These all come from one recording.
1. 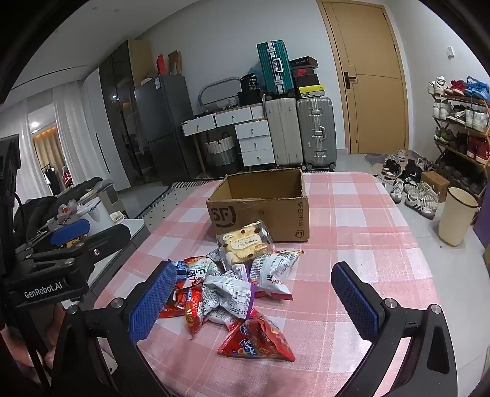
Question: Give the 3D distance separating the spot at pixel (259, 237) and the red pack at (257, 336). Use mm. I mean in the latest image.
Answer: ~185 millimetres

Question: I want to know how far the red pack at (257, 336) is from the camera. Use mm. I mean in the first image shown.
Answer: ~201 millimetres

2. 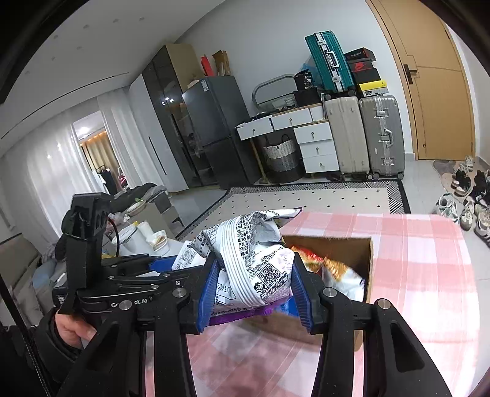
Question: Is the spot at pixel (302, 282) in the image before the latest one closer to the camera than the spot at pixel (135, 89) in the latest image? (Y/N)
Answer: Y

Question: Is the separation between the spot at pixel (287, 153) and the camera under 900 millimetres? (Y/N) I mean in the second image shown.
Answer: N

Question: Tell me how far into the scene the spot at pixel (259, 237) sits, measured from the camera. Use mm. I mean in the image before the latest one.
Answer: ~349 millimetres

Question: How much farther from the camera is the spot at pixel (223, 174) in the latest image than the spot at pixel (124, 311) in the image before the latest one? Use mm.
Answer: 2698 millimetres

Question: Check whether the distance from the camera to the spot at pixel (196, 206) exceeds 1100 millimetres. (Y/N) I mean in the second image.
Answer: Y

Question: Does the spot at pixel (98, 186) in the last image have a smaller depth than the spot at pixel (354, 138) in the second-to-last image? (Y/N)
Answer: N

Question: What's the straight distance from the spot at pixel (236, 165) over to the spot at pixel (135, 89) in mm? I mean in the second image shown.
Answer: ~2867 millimetres

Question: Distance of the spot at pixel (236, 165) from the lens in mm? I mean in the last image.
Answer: ~2519 millimetres

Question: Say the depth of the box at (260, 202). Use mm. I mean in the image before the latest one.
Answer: ~389 millimetres

